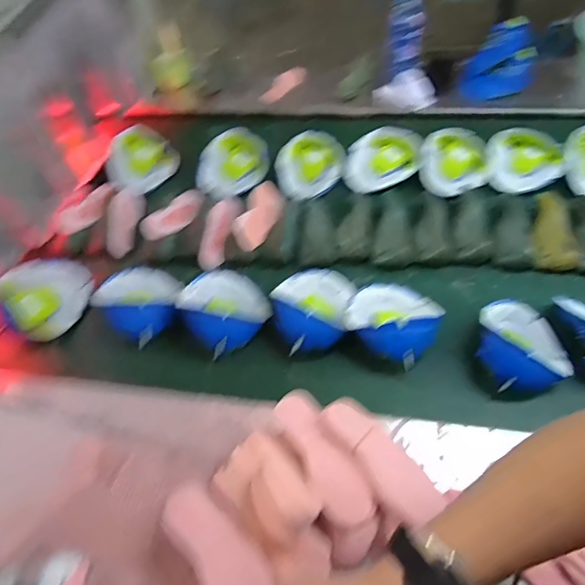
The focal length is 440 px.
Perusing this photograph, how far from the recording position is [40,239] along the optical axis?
2.765 ft

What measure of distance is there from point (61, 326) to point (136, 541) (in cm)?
39.7

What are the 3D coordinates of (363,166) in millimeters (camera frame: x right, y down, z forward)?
(156, -278, 973)

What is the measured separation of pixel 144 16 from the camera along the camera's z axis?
3.823 ft

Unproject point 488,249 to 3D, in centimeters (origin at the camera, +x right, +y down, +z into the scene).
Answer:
(35.5, -7.8, 80.0)

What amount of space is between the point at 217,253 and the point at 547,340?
22.85 inches

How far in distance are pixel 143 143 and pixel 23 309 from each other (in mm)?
476

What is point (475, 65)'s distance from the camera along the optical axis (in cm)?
111.3

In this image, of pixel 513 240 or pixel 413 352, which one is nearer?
pixel 413 352

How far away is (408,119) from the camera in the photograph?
1.12 m

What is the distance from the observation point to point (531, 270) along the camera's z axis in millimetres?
811

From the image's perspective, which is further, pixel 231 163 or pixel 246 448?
pixel 231 163

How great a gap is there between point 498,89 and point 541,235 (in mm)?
454

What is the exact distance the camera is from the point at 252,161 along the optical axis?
3.354 feet

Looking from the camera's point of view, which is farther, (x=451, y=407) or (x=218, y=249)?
(x=218, y=249)

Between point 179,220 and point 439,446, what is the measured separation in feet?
2.04

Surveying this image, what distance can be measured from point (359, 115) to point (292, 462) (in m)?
0.93

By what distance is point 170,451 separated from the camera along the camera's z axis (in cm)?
61.2

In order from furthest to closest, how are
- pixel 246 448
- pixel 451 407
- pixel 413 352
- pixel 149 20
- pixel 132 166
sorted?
1. pixel 149 20
2. pixel 132 166
3. pixel 451 407
4. pixel 413 352
5. pixel 246 448

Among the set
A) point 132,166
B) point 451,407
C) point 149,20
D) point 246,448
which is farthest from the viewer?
point 149,20

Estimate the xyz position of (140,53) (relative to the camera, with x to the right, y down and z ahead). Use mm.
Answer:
(-392, -617, 1142)

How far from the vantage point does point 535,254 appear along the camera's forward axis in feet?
2.56

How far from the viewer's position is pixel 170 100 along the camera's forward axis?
123.0 centimetres
